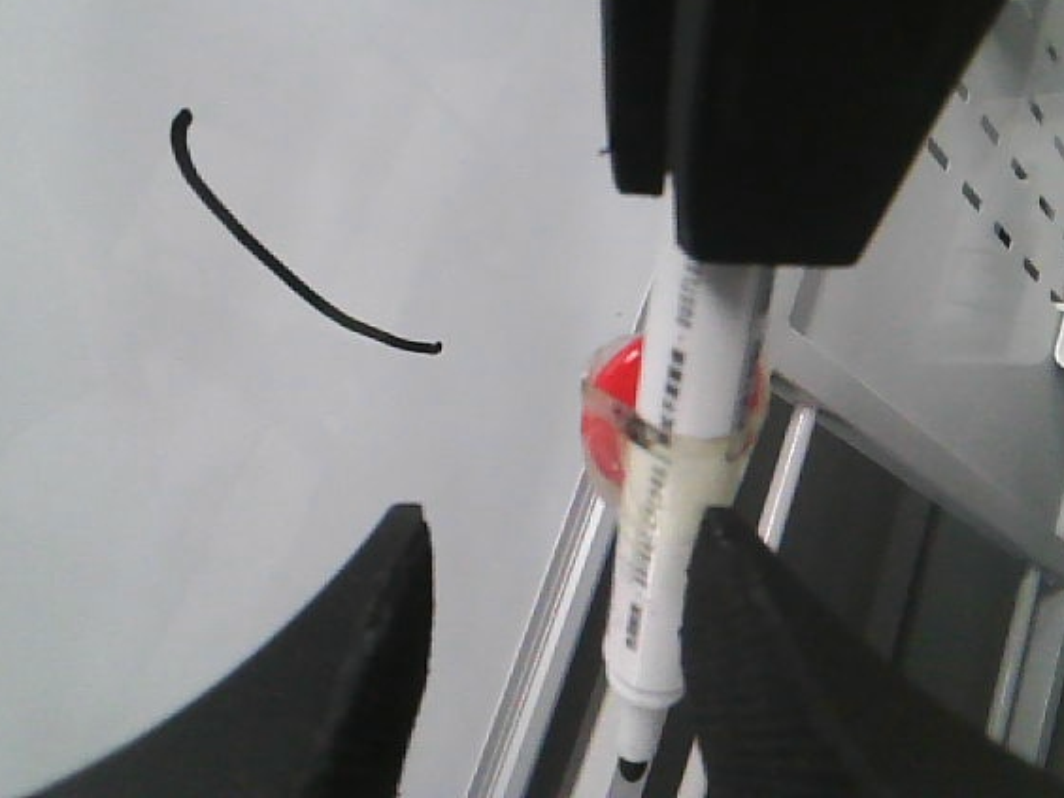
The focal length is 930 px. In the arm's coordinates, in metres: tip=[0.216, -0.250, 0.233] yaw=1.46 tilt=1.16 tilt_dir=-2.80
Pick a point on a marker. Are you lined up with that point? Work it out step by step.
Marker: pixel (683, 461)
Spot straight below the gripper: (643, 604)
Offset right in the image ≈ 0.017 m
Offset up in the image ≈ 0.012 m
Image right, in the arm's axes = (cos(yaw), sin(yaw)) = (cos(1.46), sin(1.46)) = (0.111, 0.994)
Image up, in the arm's axes = (-sin(yaw), cos(yaw)) = (-0.994, 0.111)
Move = offset right × image right + offset up × image up = 0.017 × (0.111, 0.994) + 0.012 × (-0.994, 0.111) = (-0.010, 0.018) m
Goal = tip + move = (0.216, -0.250) + (-0.010, 0.018) = (0.206, -0.232) m
Distance to move = √((-0.010)² + 0.018²) = 0.021 m
Lined up (within 0.02 m)? 0.021 ≥ 0.02, so no
